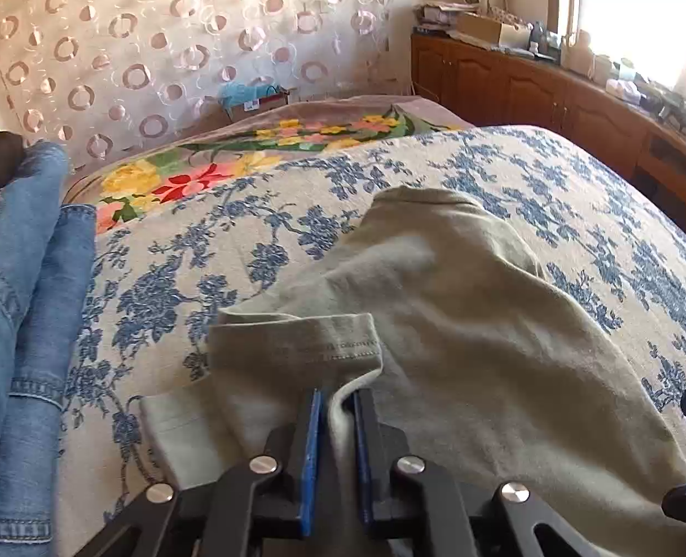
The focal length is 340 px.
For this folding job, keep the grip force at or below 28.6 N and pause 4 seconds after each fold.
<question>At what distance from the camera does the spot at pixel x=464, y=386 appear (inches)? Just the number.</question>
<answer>4.8</answer>
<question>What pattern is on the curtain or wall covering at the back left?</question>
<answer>It has a pattern of rings and round dots.</answer>
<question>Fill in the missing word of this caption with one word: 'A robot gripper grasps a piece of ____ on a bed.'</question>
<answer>Clothing</answer>
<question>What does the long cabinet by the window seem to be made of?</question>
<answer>Brown wood</answer>
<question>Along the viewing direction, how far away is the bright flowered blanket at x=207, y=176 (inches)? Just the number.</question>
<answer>34.4</answer>
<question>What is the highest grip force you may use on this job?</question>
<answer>You may use a grip force of up to 28.6 N.</answer>
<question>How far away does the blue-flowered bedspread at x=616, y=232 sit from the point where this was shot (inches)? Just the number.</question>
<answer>8.2</answer>
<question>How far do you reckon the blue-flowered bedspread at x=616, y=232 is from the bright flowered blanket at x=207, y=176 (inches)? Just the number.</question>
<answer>36.7</answer>
